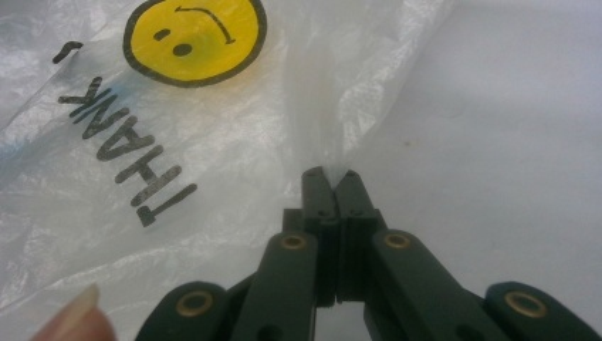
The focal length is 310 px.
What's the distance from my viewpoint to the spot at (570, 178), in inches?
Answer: About 5.2 inches.
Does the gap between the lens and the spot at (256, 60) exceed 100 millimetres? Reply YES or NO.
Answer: YES.
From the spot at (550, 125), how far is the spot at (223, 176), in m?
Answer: About 0.167 metres.
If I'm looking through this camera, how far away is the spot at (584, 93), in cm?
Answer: About 14.9 centimetres.
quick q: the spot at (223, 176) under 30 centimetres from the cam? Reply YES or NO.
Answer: YES.
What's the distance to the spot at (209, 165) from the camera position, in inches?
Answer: About 7.2 inches.
